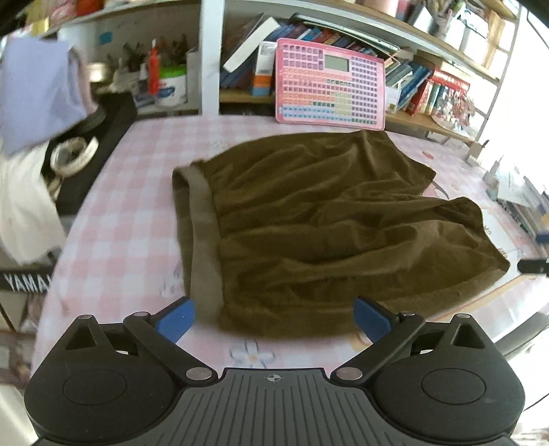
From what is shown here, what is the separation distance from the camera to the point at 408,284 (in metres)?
0.27

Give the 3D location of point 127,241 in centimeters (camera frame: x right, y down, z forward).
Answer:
(-18.1, 0.5, 27.8)

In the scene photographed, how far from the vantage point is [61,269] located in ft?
0.76

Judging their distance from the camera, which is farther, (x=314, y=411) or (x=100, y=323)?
(x=100, y=323)

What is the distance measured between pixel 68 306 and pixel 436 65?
104.2cm

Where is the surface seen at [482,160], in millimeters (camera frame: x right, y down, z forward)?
(688, -256, 613)

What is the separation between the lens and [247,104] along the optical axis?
591 mm

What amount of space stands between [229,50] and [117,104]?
27.9cm

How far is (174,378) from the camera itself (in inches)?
2.33

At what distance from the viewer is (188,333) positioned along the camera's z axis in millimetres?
219

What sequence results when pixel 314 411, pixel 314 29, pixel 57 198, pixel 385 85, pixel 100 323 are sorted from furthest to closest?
pixel 385 85, pixel 314 29, pixel 57 198, pixel 100 323, pixel 314 411

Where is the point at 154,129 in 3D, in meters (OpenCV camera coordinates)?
(-0.259, -0.231, 0.473)

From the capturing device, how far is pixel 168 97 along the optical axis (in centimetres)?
53.0

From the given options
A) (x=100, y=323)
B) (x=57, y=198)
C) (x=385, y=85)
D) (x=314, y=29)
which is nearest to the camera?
(x=100, y=323)

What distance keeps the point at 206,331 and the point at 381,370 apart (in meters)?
0.19

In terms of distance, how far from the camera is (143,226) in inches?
11.70

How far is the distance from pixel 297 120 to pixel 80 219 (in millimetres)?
485

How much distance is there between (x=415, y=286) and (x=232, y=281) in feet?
0.69

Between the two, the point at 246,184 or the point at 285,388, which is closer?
the point at 285,388

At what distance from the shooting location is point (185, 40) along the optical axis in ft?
1.78

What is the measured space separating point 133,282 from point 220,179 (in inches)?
6.91

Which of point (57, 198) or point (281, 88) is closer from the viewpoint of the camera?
point (57, 198)

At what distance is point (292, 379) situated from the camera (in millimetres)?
58
